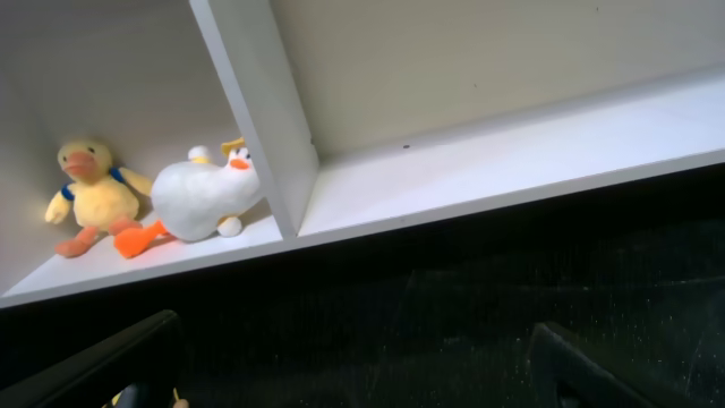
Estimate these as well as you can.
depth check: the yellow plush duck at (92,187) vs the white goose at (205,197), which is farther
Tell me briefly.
Farther: the yellow plush duck

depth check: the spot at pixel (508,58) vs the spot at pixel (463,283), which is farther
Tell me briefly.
Farther: the spot at pixel (508,58)

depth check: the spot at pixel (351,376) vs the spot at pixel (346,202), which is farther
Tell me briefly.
Farther: the spot at pixel (346,202)

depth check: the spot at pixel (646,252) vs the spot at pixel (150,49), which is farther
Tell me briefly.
Farther: the spot at pixel (150,49)

